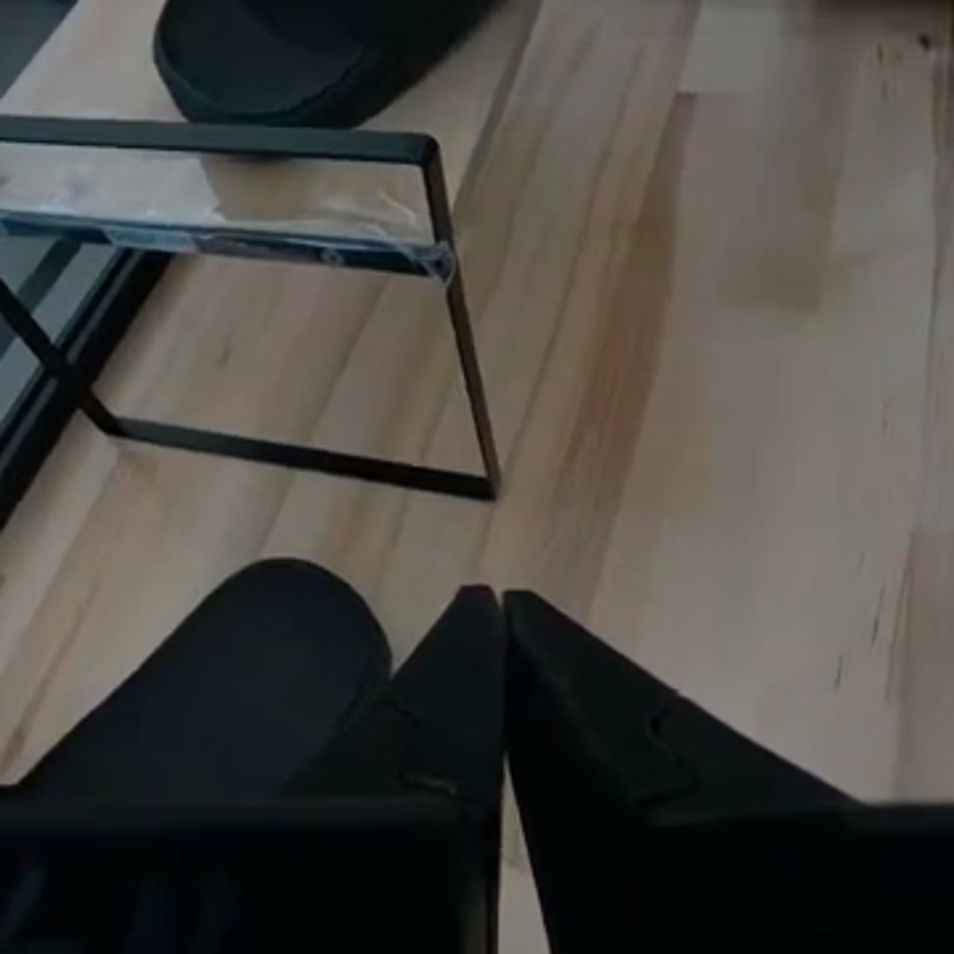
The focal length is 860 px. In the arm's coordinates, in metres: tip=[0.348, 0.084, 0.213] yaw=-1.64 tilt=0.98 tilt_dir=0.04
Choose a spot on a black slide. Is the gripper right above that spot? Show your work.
Black slide: at (268, 62)
Where the gripper would land: (556, 921)
Offset right in the picture ≈ -0.062 m
Offset up in the picture ≈ 0.212 m
Picture right, in the arm's axes = (cos(yaw), sin(yaw)) = (cos(-1.64), sin(-1.64)) = (-0.069, -0.998)
Picture up, in the arm's axes = (-sin(yaw), cos(yaw)) = (0.998, -0.069)
Move = offset right × picture right + offset up × picture up = -0.062 × (-0.069, -0.998) + 0.212 × (0.998, -0.069) = (0.216, 0.047) m
New position = tip + move = (0.348, 0.084) + (0.216, 0.047) = (0.564, 0.131) m
Length of the move = √(0.216² + 0.047²) = 0.221 m
Lined up (within 0.02 m)? 0.221 ≥ 0.02, so no
